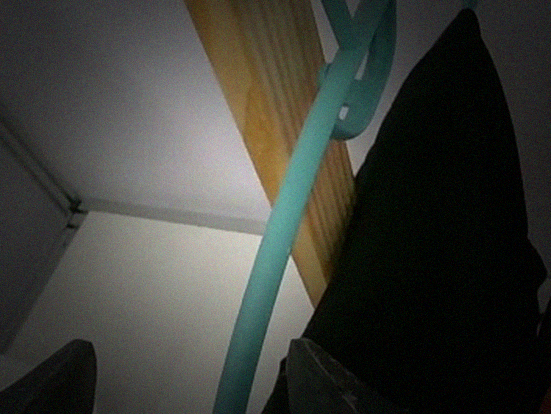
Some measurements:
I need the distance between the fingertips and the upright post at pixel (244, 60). 95 millimeters
